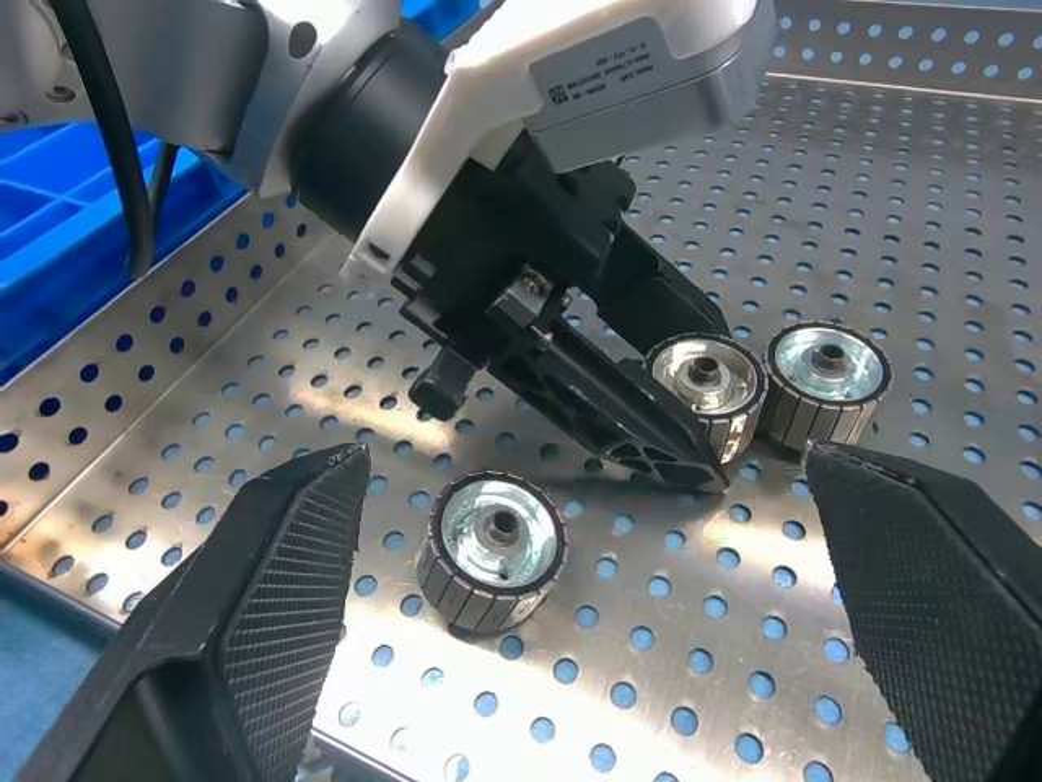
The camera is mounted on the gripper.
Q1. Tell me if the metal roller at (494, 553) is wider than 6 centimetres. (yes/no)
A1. no

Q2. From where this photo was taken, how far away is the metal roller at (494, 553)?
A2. Roughly 16.5 centimetres.

